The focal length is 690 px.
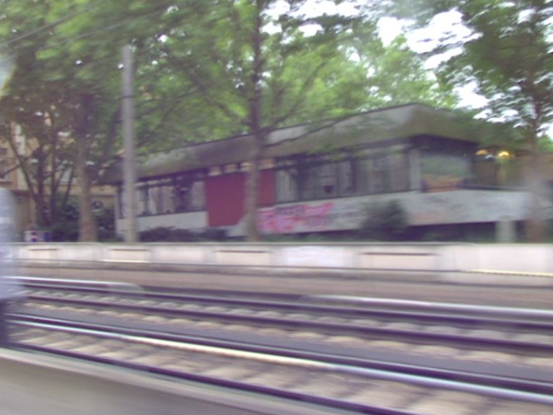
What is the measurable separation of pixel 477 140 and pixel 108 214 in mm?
37856

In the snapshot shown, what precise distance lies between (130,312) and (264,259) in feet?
17.1

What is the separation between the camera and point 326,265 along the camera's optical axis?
15278mm

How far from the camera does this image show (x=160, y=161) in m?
37.8

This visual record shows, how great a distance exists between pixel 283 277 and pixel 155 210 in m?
28.0

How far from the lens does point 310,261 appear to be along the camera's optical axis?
15544mm

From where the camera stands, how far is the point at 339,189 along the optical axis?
37.1m

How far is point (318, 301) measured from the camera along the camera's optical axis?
1225 centimetres

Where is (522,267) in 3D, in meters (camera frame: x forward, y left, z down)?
(12.62, -4.42, 1.05)

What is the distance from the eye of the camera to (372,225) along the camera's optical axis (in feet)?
87.8

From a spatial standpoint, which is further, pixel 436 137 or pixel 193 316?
pixel 436 137

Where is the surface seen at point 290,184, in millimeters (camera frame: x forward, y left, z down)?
(34042, -685, -1095)

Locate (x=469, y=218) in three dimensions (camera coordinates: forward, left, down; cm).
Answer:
(2519, -689, 38)

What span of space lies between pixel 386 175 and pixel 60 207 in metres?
29.6

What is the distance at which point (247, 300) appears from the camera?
12.6m

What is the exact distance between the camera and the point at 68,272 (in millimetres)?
6022

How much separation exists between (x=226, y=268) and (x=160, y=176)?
20.9 metres

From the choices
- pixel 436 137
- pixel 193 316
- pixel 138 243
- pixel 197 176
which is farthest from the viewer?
pixel 197 176

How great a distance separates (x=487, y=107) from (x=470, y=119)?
73.8 inches

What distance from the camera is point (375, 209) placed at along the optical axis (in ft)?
87.6

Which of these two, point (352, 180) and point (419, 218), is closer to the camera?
point (419, 218)

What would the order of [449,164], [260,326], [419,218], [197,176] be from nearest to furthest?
[260,326]
[419,218]
[449,164]
[197,176]

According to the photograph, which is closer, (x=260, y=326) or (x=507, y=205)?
(x=260, y=326)
